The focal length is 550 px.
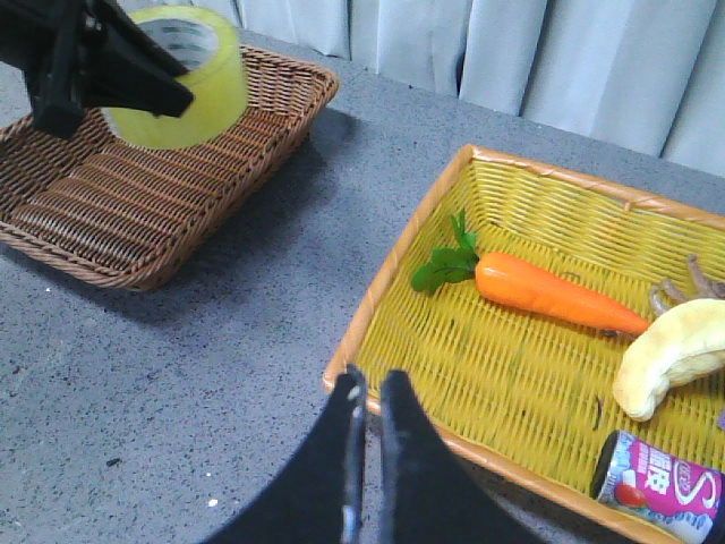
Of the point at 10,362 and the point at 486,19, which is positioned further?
the point at 486,19

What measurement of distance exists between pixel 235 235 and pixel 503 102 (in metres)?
0.361

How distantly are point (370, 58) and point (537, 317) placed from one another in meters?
0.434

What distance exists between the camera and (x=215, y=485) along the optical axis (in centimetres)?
37.4

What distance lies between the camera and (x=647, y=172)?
602 mm

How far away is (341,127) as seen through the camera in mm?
650

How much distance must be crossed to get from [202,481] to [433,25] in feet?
1.697

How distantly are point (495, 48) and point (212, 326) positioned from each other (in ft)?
1.405

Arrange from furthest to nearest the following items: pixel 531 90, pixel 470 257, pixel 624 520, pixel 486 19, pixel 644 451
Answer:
pixel 531 90
pixel 486 19
pixel 470 257
pixel 644 451
pixel 624 520

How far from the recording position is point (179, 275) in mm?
493

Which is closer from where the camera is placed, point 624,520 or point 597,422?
point 624,520

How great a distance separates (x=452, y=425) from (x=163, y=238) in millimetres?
302

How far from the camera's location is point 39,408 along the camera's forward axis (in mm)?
409

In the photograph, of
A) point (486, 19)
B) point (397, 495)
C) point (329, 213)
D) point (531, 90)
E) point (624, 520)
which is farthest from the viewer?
point (531, 90)

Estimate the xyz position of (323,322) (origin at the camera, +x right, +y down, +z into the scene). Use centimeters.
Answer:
(-3.6, 5.2, 46.5)

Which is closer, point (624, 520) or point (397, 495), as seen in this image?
point (397, 495)

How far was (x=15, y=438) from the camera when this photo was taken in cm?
39.4

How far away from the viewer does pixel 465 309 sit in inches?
18.17

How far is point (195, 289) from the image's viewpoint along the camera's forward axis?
0.485 m

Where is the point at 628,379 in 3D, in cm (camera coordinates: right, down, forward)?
(18.7, 8.5, 40.0)

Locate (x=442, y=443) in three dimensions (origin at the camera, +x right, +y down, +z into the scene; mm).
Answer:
(11, 28, 84)

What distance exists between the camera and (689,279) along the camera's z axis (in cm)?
46.9

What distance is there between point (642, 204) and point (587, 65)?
0.682 ft
